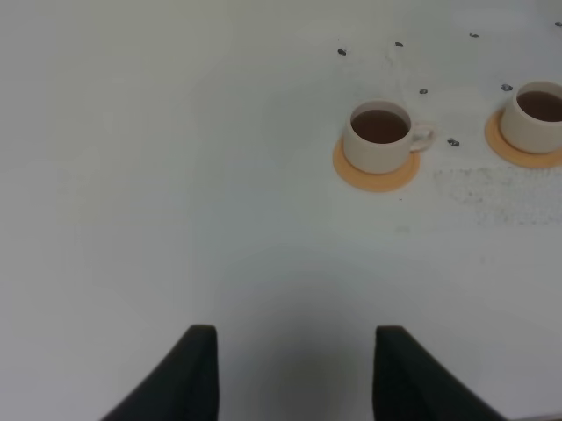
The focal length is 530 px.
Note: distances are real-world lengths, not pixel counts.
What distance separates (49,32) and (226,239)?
1.020 feet

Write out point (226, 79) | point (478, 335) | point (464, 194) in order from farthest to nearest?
point (226, 79) → point (464, 194) → point (478, 335)

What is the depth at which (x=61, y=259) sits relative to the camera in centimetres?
41.4

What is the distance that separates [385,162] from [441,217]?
0.063 meters

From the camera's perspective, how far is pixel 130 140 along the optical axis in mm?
478

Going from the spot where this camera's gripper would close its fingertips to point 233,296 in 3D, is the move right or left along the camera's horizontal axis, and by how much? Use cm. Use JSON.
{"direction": "left", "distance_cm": 4.3}

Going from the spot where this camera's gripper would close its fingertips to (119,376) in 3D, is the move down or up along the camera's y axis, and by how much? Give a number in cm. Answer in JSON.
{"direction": "down", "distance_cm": 8.1}

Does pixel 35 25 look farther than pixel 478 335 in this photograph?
Yes

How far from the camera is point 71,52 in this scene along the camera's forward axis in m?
0.537

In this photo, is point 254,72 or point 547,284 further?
point 254,72

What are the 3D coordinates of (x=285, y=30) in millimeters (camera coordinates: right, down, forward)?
(0, -191, 556)

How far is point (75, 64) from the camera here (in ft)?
1.732

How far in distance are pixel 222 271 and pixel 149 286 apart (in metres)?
0.055

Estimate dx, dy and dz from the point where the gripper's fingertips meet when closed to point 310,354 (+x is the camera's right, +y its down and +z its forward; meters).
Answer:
(0.014, 0.071, 0.259)

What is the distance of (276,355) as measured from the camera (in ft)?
1.256

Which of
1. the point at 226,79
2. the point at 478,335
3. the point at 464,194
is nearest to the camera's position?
the point at 478,335

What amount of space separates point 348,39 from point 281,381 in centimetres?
34.9

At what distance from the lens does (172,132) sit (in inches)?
19.05

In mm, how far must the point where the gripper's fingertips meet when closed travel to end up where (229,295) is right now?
283

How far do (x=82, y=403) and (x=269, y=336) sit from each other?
5.21 inches

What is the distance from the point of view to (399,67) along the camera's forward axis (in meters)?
0.523

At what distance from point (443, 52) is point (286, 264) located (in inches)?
11.07

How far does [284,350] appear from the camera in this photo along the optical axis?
1.261 feet

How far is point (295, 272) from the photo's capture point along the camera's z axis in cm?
41.1

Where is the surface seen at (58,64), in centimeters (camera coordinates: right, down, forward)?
(-22.3, -14.7, 52.8)

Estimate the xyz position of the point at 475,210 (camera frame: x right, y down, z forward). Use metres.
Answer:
(0.155, -0.003, 0.438)

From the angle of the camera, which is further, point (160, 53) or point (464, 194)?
point (160, 53)
